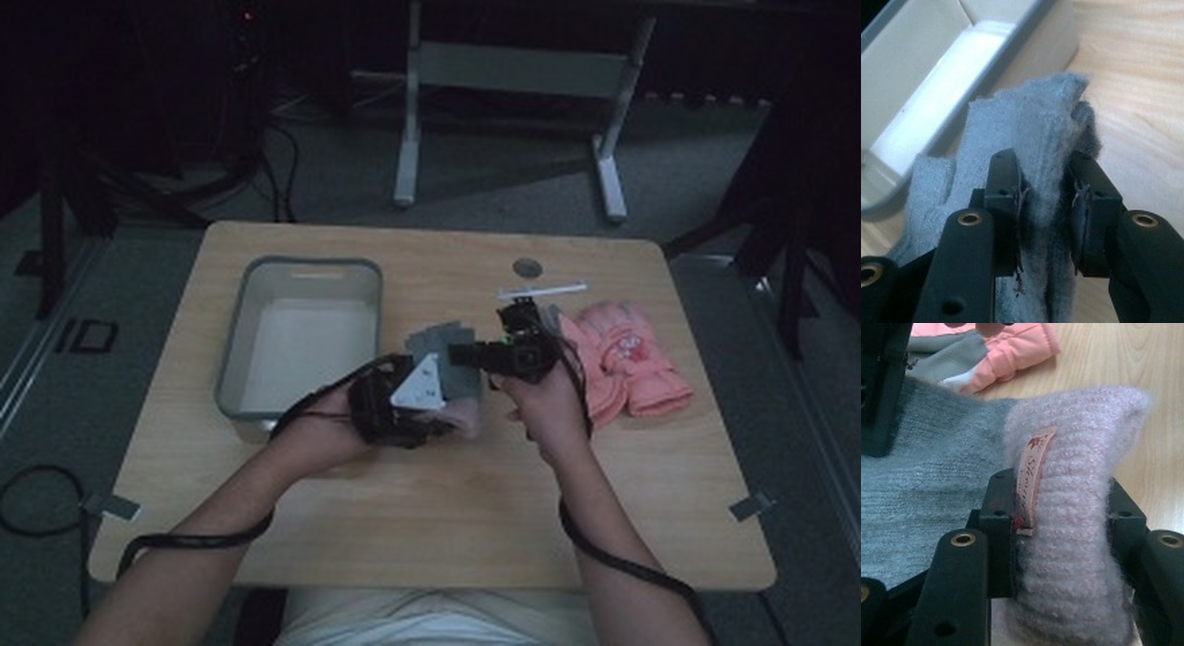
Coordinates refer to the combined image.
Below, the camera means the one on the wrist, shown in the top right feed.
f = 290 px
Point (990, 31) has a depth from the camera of 0.361 m.
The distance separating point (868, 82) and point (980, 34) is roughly 0.147 m.
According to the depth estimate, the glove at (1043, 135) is 0.091 m from the camera.
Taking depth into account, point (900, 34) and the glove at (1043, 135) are 0.306 m apart.
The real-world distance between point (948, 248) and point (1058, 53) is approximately 0.241 m.
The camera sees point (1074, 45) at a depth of 0.285 m.
